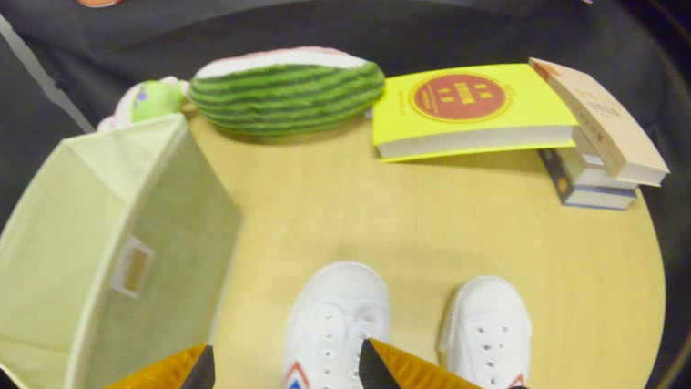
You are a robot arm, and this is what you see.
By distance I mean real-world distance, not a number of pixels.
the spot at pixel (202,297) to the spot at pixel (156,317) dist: 0.07 m
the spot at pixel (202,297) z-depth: 0.23 m
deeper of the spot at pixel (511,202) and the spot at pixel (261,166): The spot at pixel (261,166)
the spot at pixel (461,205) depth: 0.31 m
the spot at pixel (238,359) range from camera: 0.22 m
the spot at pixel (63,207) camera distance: 0.22 m
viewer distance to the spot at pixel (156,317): 0.16 m
